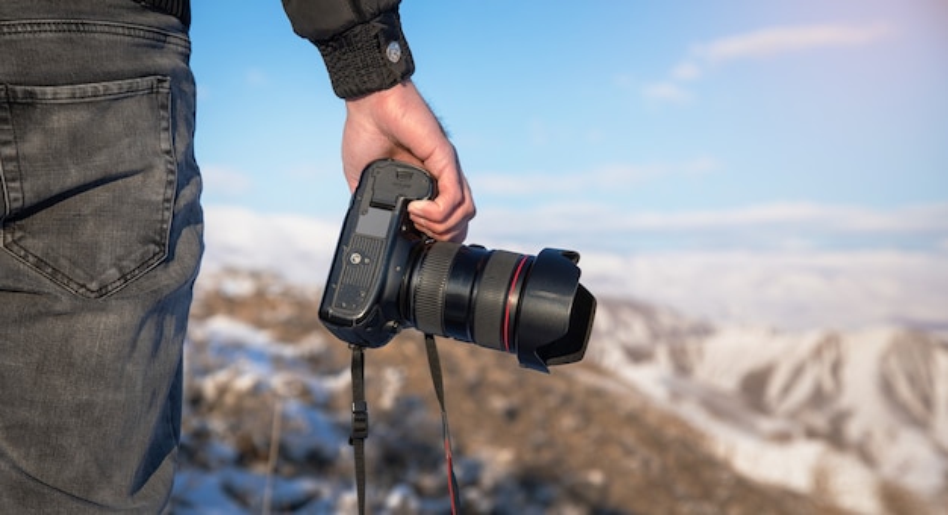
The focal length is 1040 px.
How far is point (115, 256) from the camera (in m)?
0.674
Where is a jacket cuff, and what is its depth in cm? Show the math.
Position in the image: (368, 56)
Endpoints: (329, 74), (405, 40)
Apparent size = sqrt((405 - 329)^2 + (74 - 40)^2) = 83 px
Physical size ≈ 6.4 cm
Depth = focal length * physical size / apparent size = 1040 * 6.4 / 83 = 80.2 cm
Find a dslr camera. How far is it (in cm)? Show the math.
Position in the image: (447, 280)
Endpoints: (338, 244), (589, 332)
Apparent size = sqrt((589 - 338)^2 + (332 - 244)^2) = 266 px
Physical size ≈ 21.8 cm
Depth = focal length * physical size / apparent size = 1040 * 21.8 / 266 = 85.2 cm
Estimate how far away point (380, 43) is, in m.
0.789
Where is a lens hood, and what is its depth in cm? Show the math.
Position in the image: (553, 312)
Endpoints: (547, 371), (561, 250)
Apparent size = sqrt((561 - 547)^2 + (371 - 250)^2) = 122 px
Physical size ≈ 9.8 cm
Depth = focal length * physical size / apparent size = 1040 * 9.8 / 122 = 83.5 cm
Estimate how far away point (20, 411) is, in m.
0.665
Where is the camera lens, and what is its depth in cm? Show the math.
Position in the image: (502, 300)
Endpoints: (408, 279), (591, 321)
Apparent size = sqrt((591 - 408)^2 + (321 - 279)^2) = 188 px
Physical size ≈ 15.4 cm
Depth = focal length * physical size / apparent size = 1040 * 15.4 / 188 = 85.2 cm
